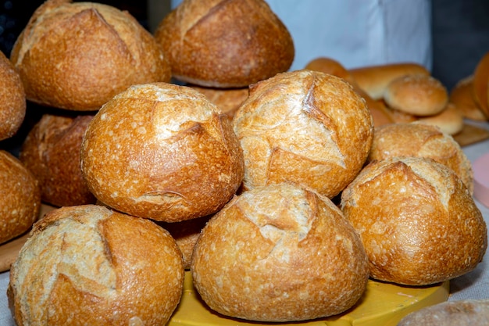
The crusty bread roll at column 279, row 256 is approximately 16.5 cm in width.
The crusty bread roll at column 279, row 256 has a depth from the camera of 84.5 cm.
